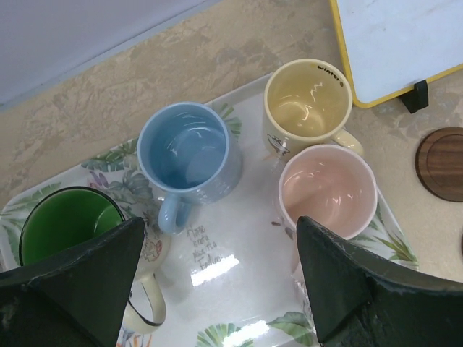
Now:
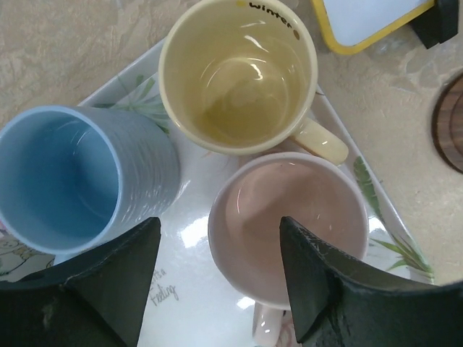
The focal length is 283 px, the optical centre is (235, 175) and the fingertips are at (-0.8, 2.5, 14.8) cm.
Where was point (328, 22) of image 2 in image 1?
[353, 87]
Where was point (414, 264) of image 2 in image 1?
[404, 257]
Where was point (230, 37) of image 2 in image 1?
[297, 87]
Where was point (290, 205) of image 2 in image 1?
[318, 200]
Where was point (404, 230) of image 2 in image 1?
[397, 227]
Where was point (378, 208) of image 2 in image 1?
[379, 212]
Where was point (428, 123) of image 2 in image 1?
[413, 160]
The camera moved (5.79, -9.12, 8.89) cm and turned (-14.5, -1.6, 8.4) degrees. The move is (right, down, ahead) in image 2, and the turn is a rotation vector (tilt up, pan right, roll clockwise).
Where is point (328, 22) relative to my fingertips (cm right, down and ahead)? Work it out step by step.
In image 1: (353, 87)
Lens distortion: small
Corrected for the turn = (353, 87) rotated by (14.5, 1.6, -8.4) degrees = (357, -22)
Parallax in y = -22 - 22 = -44 px
Pixels from centre = -22 - 175 = -197 px
Depth = (focal length · move down - pixels from centre · move ahead) / parallax = (283 · (-9.12) - (-197) · 8.89) / (-44) = (-2580.96 - (-1751.33)) / (-44) = -829.63 / (-44) = 18.9 cm
Right of the camera ≈ 6.3 cm
Down from the camera ≈ -10.4 cm
From the fingertips = (right, down, depth) - fingertips = (6.3, -10.4, 18.9) - (-0.8, 2.5, 14.8) = (7.1, -12.9, 4.1) cm
Would the fingertips close on that exact spot? no
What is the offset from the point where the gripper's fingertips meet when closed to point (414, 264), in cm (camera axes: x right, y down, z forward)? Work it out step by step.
In image 1: (404, 257)
Lens distortion: small
Corrected for the turn = (404, 257) rotated by (14.5, 1.6, -8.4) degrees = (415, 159)
Parallax in y = 159 - 264 = -105 px
Pixels from centre = 159 - 175 = -16 px
Depth = (focal length · move down - pixels from centre · move ahead) / parallax = (283 · (-9.12) - (-16) · 8.89) / (-105) = (-2580.96 - (-142.24)) / (-105) = -2438.72 / (-105) = 23.2 cm
Right of the camera ≈ 14.9 cm
Down from the camera ≈ 7.4 cm
From the fingertips = (right, down, depth) - fingertips = (14.9, 7.4, 23.2) - (-0.8, 2.5, 14.8) = (15.7, 4.9, 8.4) cm
Would the fingertips close on that exact spot? no
